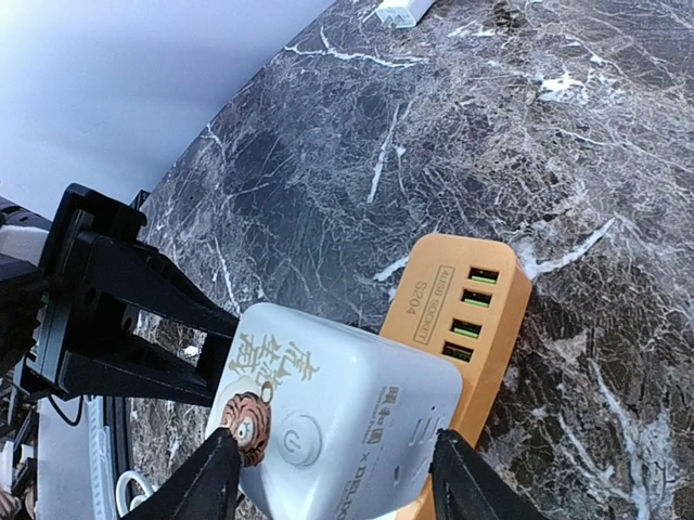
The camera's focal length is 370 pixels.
The distance between the lens and the plug at column 337, row 412 is 7.7 centimeters.
Measured point to point, the plug at column 337, row 412 and point column 556, row 311 are 11.3 centimeters apart.
The z-distance from the camera to point column 201, row 127 is 54.6 centimeters.
Point column 655, row 165 and point column 476, row 225 sit about 10.0 centimeters from each other.
